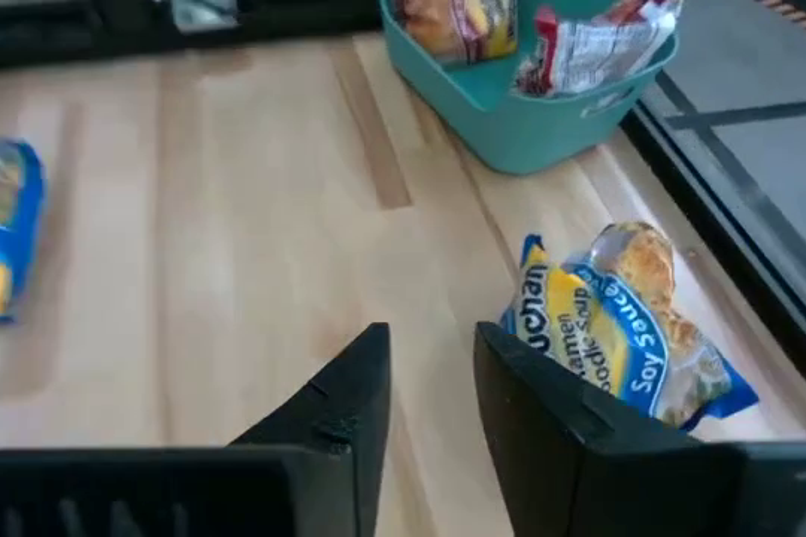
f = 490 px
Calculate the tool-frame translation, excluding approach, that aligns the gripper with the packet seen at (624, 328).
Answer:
You'd move 9.2cm to the right and 4.9cm down.
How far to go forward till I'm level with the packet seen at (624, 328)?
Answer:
About 10.1cm.
